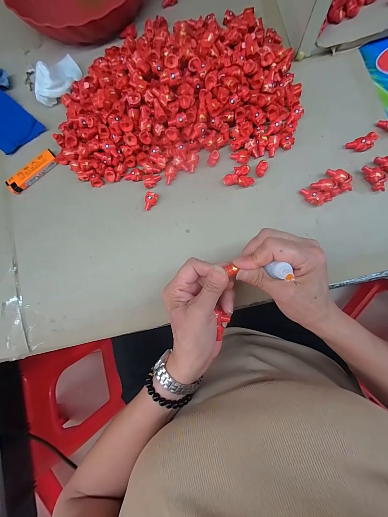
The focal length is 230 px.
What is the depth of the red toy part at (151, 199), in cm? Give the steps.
Edges: (149, 191), (149, 210)
Actual span ≈ 2.8 cm
Span in the image = 210 - 191 = 19 px
Distance from the camera = focal length · actual span / span in the image = 230 · 2.8 / 19 = 33.9 cm
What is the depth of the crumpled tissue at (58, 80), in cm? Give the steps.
Edges: (68, 54), (46, 106)
Actual span ≈ 8.5 cm
Span in the image = √((68 - 46)² + (106 - 54)²) = 56 px
Distance from the camera = focal length · actual span / span in the image = 230 · 8.5 / 56 = 34.9 cm
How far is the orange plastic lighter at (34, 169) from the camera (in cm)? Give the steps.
Edges: (9, 190), (54, 155)
Actual span ≈ 8.4 cm
Span in the image = √((54 - 9)² + (190 - 155)²) = 57 px
Distance from the camera = focal length · actual span / span in the image = 230 · 8.4 / 57 = 33.9 cm
